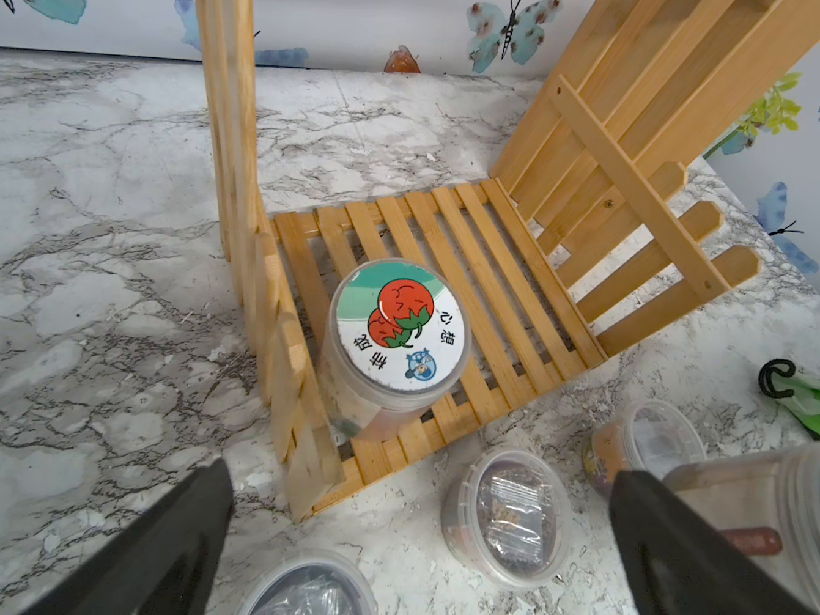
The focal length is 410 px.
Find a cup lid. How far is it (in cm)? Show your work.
Position in the image: (403, 335)
Opposite edges: (377, 260), (423, 392)
Apparent size = √((423 − 377)² + (392 − 260)²) = 140 px
Real size ≈ 7.6 cm
Depth = focal length × real size / apparent size = 410 × 7.6 / 140 = 22.3 cm
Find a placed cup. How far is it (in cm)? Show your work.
Position in the image: (506, 506)
Opposite edges: (477, 570), (546, 464)
Apparent size = √((546 − 477)² + (570 − 464)²) = 126 px
Real size ≈ 7.0 cm
Depth = focal length × real size / apparent size = 410 × 7.0 / 126 = 22.8 cm
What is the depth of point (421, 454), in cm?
28.2
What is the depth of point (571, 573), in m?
0.292
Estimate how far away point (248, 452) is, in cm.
26.8
